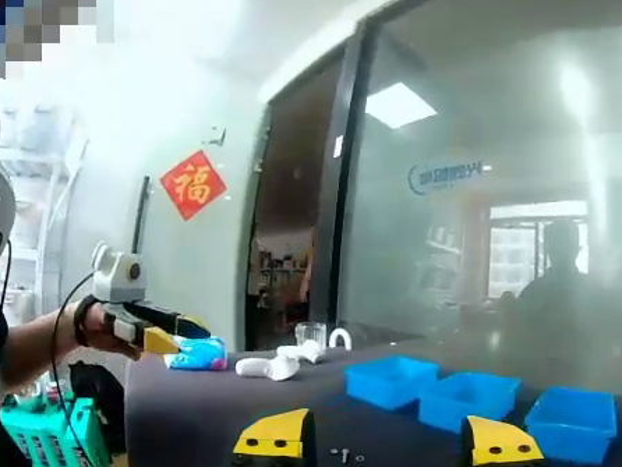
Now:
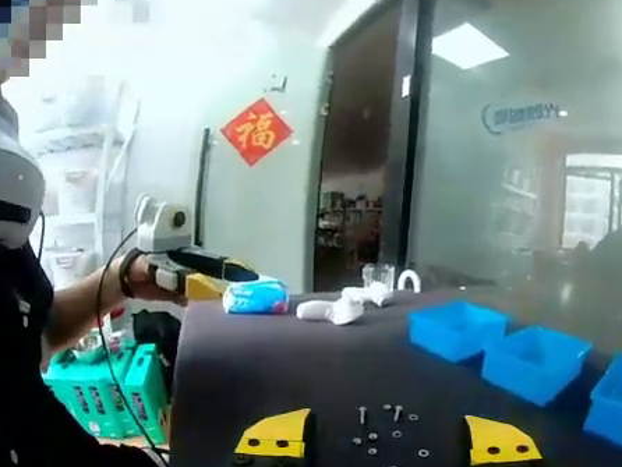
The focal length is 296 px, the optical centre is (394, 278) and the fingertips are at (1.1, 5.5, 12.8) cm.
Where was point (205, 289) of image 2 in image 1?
[164, 343]
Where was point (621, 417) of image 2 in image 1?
[558, 435]
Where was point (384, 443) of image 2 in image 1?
out of view
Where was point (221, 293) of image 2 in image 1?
[172, 343]
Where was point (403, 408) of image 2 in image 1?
[349, 450]
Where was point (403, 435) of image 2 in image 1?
out of view
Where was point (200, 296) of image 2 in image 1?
[157, 349]
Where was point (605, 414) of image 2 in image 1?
[542, 436]
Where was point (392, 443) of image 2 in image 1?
out of view
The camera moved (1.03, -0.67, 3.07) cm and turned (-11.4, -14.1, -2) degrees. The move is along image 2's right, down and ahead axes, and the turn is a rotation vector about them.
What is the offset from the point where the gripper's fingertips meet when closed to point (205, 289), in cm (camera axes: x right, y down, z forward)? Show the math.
Match in image 1: (164, 343)
Lens distortion: too large to triangulate
Depth by eye ≈ 26.6 cm
Right of the camera ≈ -19.9 cm
Down from the camera ≈ 1.2 cm
Offset = (right, down, depth) - fingertips = (-19.9, 1.2, 26.6) - (1.1, 5.5, 12.8) = (-21.0, -4.3, 13.8) cm
Between the fingers? no
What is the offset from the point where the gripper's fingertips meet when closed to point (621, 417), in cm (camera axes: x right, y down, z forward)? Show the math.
Match in image 1: (558, 435)
Lens distortion: too large to triangulate
Depth by eye ≈ 22.1 cm
Right of the camera ≈ 24.4 cm
Down from the camera ≈ 15.0 cm
Offset = (right, down, depth) - fingertips = (24.4, 15.0, 22.1) - (1.1, 5.5, 12.8) = (23.3, 9.5, 9.3) cm
Between the fingers? no
